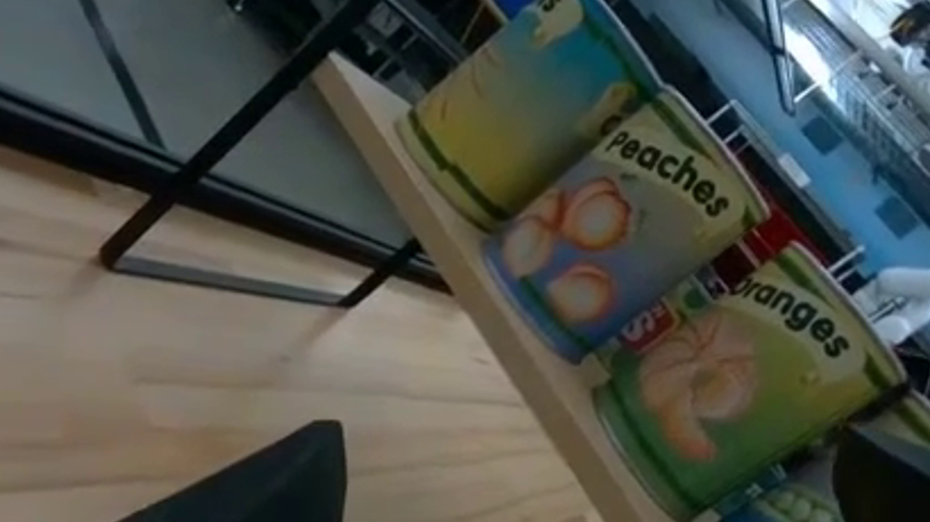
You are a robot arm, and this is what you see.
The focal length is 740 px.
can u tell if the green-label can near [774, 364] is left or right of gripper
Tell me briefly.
Relative to the gripper, the green-label can near [774, 364] is on the right.

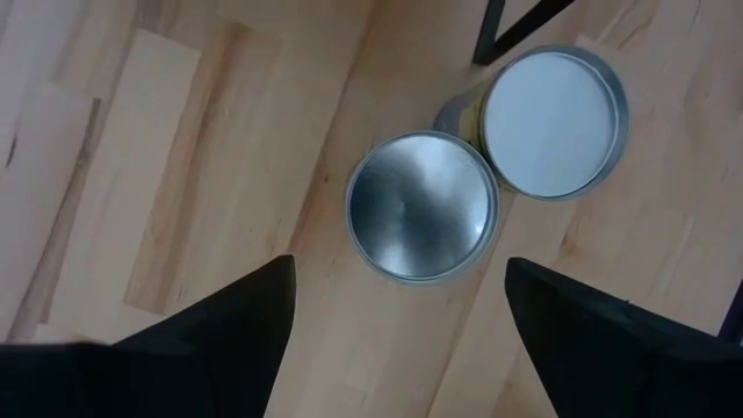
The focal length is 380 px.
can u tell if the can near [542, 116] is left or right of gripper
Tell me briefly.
Relative to the gripper, the can near [542, 116] is on the right.

